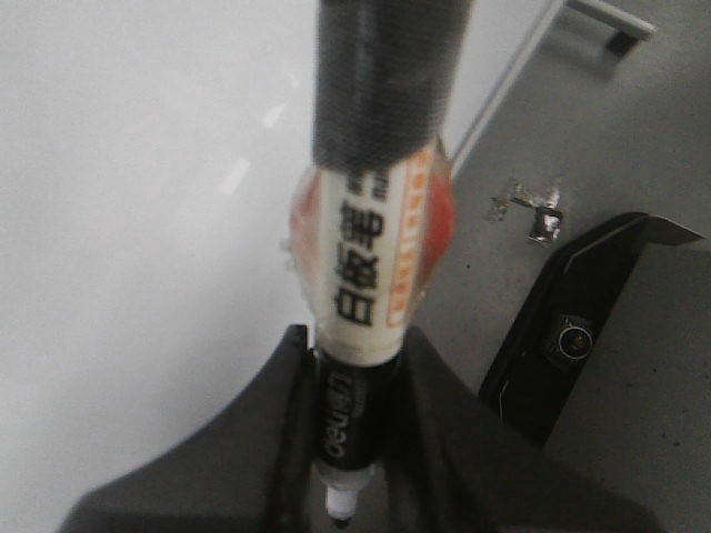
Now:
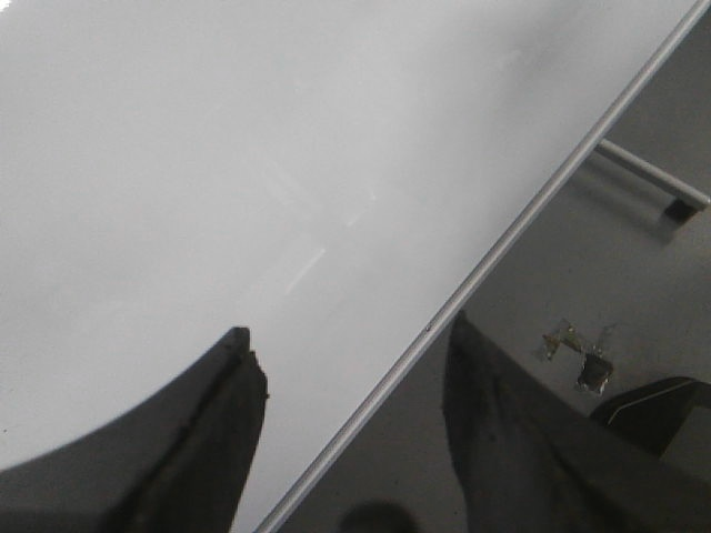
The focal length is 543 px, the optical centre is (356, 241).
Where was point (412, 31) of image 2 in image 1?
out of view
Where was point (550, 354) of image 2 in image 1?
[501, 215]
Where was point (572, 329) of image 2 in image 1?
[520, 185]
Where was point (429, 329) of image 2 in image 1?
hidden
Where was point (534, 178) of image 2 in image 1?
[492, 52]
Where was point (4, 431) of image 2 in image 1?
out of view
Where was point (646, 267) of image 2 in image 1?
[588, 106]
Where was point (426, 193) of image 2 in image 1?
hidden
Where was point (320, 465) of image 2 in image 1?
hidden
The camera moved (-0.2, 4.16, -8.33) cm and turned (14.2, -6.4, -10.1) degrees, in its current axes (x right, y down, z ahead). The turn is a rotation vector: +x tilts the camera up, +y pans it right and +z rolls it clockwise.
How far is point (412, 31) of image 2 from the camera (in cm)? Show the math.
In image 1: out of view, so can't triangulate
Depth ≈ 36.6 cm
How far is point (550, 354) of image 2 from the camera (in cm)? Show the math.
In image 1: (501, 215)
Lens distortion: small
With the camera's turn undone = (501, 215) rotated by (-14.2, 6.4, 10.1) degrees = (563, 386)
Shift in y = 386 - 354 = 32 px
Pixels from centre = 386 - 241 = 145 px
Depth = (focal length × move down - pixels from centre × move ahead) / shift = (543 × 4.16 - 145 × (-8.33)) / 32 = (2258.88 - (-1207.85)) / 32 = 3466.73 / 32 = 108.3 cm
